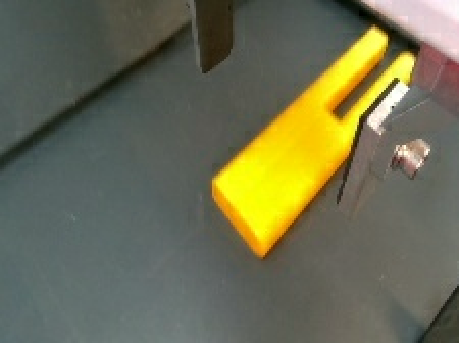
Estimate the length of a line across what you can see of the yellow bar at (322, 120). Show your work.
True size ≈ 15.0 cm
Endpoints: (233, 225), (387, 45)
Size in the image = √((387 − 233)² + (225 − 45)²) = 237 px
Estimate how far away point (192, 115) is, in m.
0.204
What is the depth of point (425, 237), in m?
0.174
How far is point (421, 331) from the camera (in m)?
0.152
